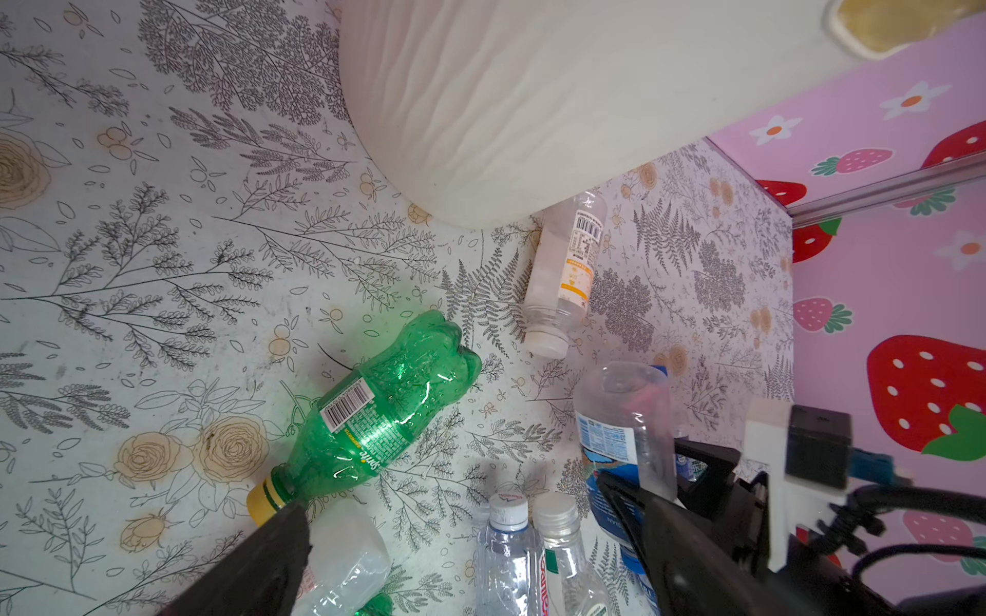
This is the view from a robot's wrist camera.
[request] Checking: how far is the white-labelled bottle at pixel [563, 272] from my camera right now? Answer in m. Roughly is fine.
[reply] 0.31 metres
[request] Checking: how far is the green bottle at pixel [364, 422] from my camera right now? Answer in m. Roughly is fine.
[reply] 0.21 metres
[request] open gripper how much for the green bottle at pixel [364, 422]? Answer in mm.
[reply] 56 millimetres
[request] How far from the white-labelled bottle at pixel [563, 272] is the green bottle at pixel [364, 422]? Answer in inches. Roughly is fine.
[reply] 8 inches
